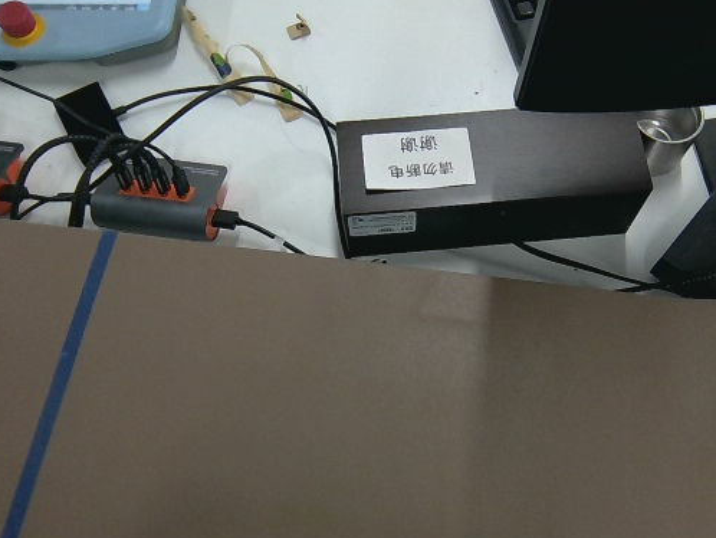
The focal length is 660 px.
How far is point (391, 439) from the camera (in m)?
0.39
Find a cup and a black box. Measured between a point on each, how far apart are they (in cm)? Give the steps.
Cup: at (669, 130), depth ≈ 51.4 cm
Black box: at (557, 174), depth ≈ 48.7 cm
Difference in the image plane ≈ 10.1 cm
Depth difference = 51.4 − 48.7 = 2.7 cm
Total distance = √(difference in the image plane² + depth difference²) = √(10.1² + 2.7²) = 10.5 cm
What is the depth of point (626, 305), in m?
0.41
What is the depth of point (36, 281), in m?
0.42
